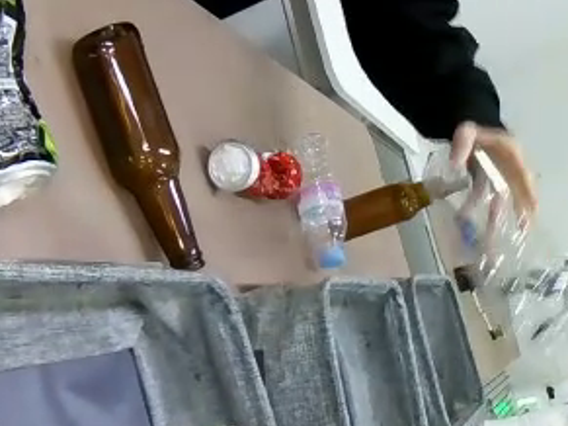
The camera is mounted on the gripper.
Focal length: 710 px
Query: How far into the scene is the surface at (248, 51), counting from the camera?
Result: 87.0 centimeters
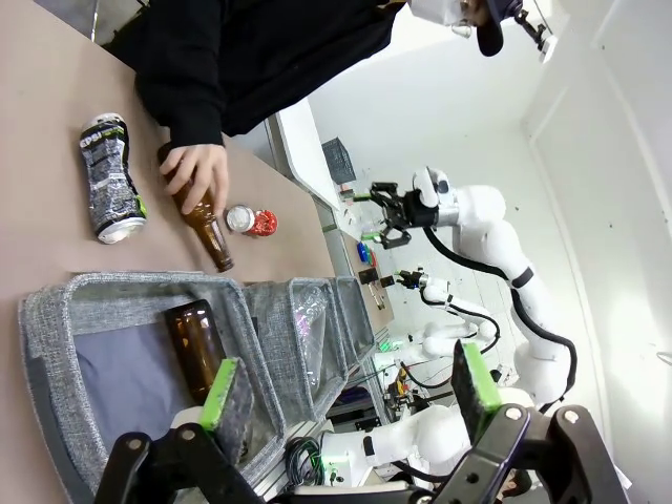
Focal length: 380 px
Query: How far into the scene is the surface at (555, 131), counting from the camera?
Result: 267.7 centimeters
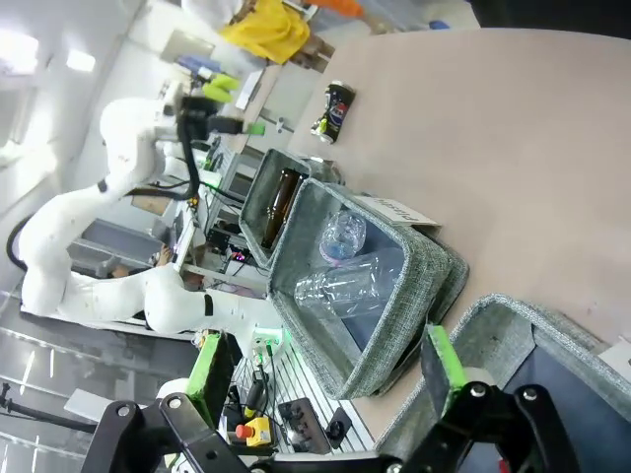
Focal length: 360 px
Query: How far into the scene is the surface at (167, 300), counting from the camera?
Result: 82.6 centimeters
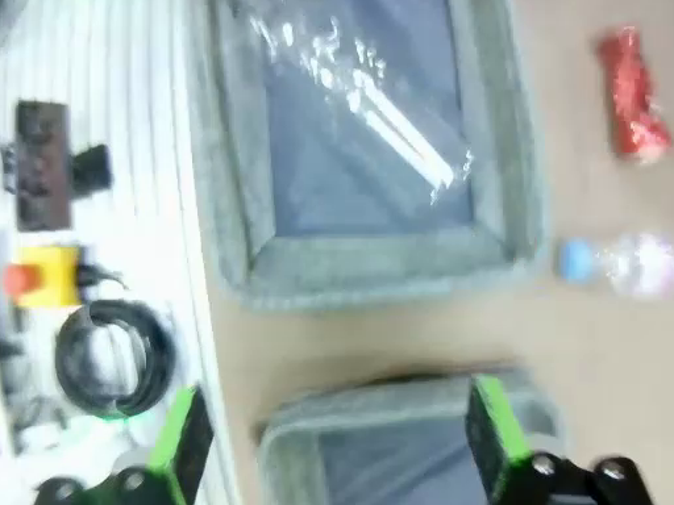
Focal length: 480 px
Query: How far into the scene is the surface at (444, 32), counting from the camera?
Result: 36.6 centimeters
